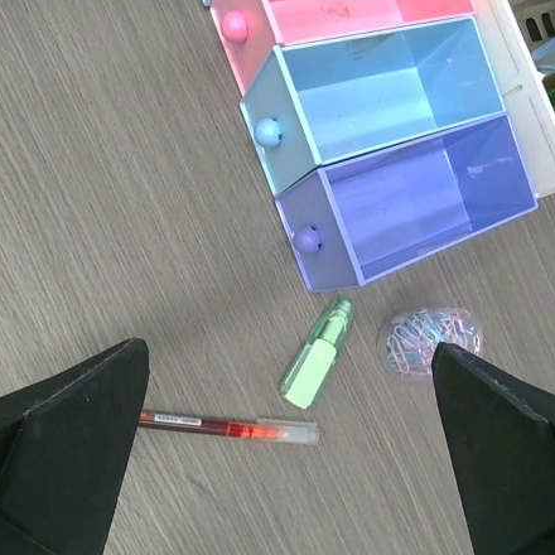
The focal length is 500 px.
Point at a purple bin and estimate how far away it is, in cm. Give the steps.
Pixel: (366, 216)
Edges: (291, 243), (523, 163)
Size in the image = sqrt((523 - 291)^2 + (243 - 163)^2) = 245 px
True size: about 18.0 cm
Depth = focal length * true size / size in the image = 500 * 18.0 / 245 = 36.7 cm
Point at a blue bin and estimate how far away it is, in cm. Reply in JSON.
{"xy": [327, 102], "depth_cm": 37.9}
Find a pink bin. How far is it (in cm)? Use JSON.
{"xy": [257, 20], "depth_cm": 30.0}
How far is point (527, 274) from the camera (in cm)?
44.5
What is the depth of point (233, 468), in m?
0.33
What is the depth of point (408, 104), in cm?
40.7
